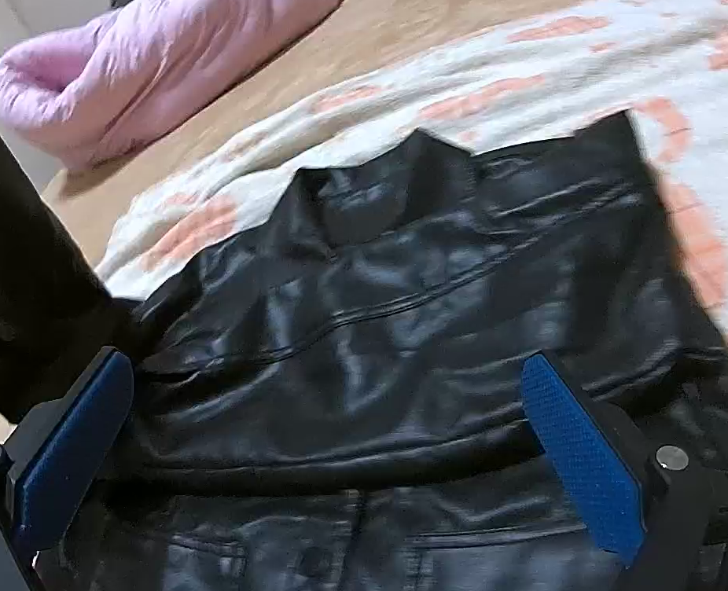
Prompt: Compute the norm of the vector from the surface at (321, 153) to the surface at (663, 117).
Response: It comes to 361 millimeters.

Prompt: Let me check the distance from the surface at (185, 71) to the surface at (9, 105).
Response: roughly 459 millimeters

Prompt: how much further back is the surface at (81, 185) compared to the surface at (663, 117)
Response: 761 millimeters farther.

